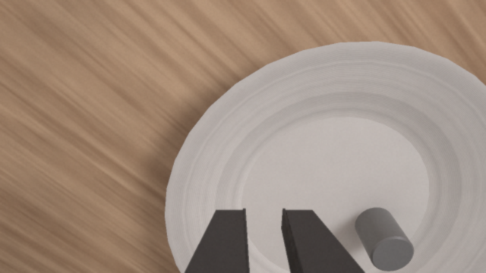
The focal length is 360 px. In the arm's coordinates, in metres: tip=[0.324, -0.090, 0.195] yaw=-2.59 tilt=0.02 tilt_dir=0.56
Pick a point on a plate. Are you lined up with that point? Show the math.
Plate: at (342, 155)
Going straight down, the gripper lands at: (251, 116)
Gap right in the image: about 0.057 m
Gap up in the image: about -0.028 m
Image right, in the arm's axes = (cos(yaw), sin(yaw)) = (cos(-2.59), sin(-2.59)) = (-0.852, -0.524)
Image up, in the arm's axes = (-sin(yaw), cos(yaw)) = (0.524, -0.852)
Move = gap right * image right + gap up * image up = 0.057 * (-0.852, -0.524) + (-0.028) * (0.524, -0.852) = (-0.063, -0.006) m
Goal = tip + move = (0.324, -0.090) + (-0.063, -0.006) = (0.261, -0.096) m
Distance to move = sqrt((-0.063)^2 + (-0.006)^2) = 0.063 m
Lined up (within 0.02 m)? 0.063 >= 0.02, so no
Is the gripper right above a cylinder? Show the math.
Cylinder: at (383, 240)
Going straight down, the gripper lands at: (251, 116)
Gap right in the image: about 0.077 m
Gap up in the image: about -0.067 m
Image right, in the arm's axes = (cos(yaw), sin(yaw)) = (cos(-2.59), sin(-2.59)) = (-0.852, -0.524)
Image up, in the arm's axes = (-sin(yaw), cos(yaw)) = (0.524, -0.852)
Move = gap right * image right + gap up * image up = 0.077 * (-0.852, -0.524) + (-0.067) * (0.524, -0.852) = (-0.101, 0.017) m
Goal = tip + move = (0.324, -0.090) + (-0.101, 0.017) = (0.223, -0.073) m
Distance to move = sqrt((-0.101)^2 + 0.017^2) = 0.102 m
Lined up (within 0.02 m)? 0.102 >= 0.02, so no
